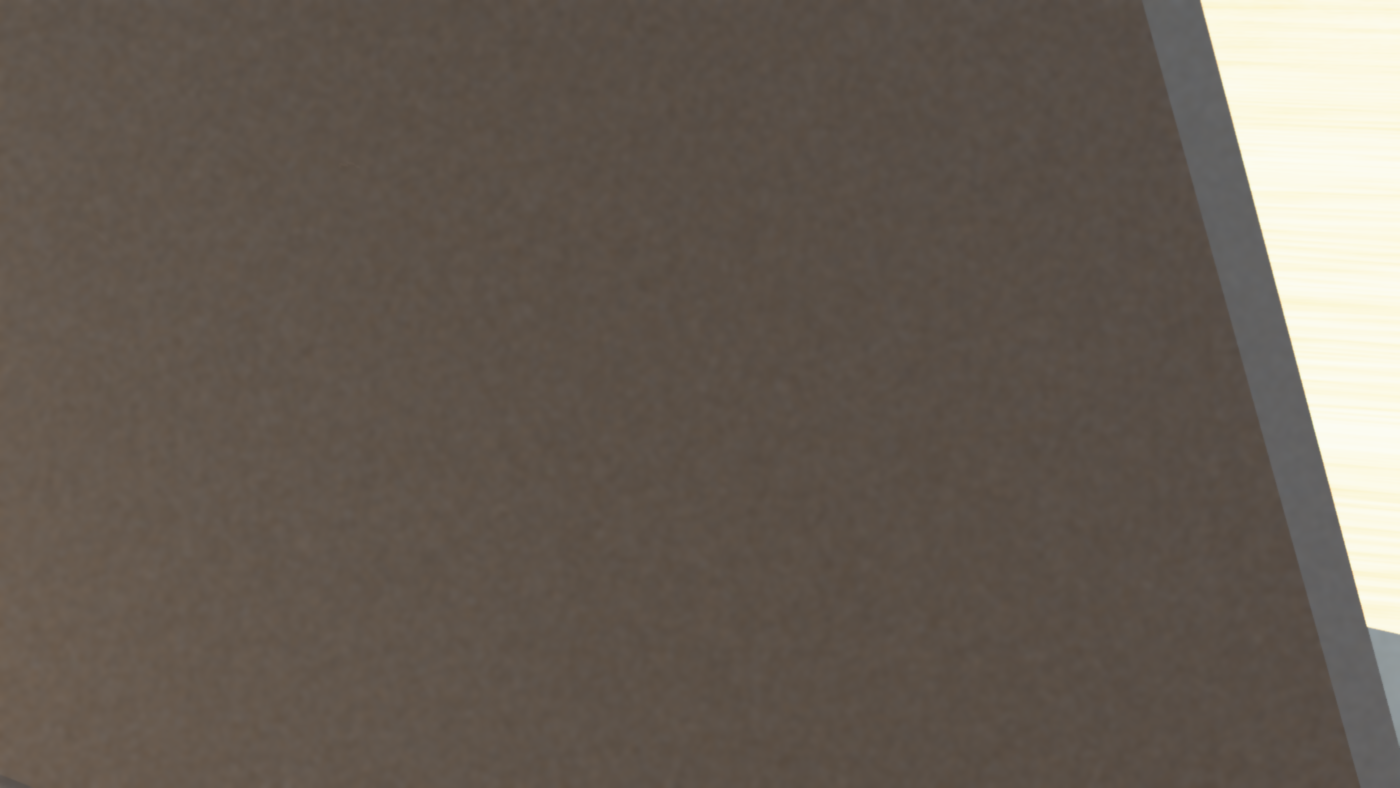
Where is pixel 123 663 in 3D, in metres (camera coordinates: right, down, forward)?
(-0.097, 0.045, 0.507)

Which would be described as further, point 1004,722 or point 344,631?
point 344,631

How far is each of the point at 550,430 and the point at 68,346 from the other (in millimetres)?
103

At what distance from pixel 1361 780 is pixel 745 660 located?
0.089 m

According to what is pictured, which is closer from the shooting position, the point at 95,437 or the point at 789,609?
the point at 789,609

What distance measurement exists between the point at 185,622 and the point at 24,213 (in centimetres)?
8.3

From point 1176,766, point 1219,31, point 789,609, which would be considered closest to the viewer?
point 1176,766

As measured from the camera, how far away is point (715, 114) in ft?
1.032

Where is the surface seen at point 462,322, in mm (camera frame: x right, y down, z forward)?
(-29, -9, 372)

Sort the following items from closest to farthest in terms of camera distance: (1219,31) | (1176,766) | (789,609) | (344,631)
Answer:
(1176,766), (789,609), (344,631), (1219,31)

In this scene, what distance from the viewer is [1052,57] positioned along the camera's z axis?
27.8 centimetres

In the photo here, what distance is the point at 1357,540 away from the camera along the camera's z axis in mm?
731

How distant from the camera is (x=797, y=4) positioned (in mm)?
296

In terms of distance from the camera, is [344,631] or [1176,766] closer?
[1176,766]

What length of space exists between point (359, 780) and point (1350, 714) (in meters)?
0.205

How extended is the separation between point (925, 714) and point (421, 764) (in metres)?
0.121

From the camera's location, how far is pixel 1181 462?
0.993ft

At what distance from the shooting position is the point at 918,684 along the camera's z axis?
358 millimetres

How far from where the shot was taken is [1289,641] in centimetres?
30.9

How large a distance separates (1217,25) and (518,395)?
1.355 meters

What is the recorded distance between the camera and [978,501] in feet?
1.076

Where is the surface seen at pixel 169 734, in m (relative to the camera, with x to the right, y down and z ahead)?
(-0.090, 0.058, 0.514)

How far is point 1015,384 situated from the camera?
0.311m
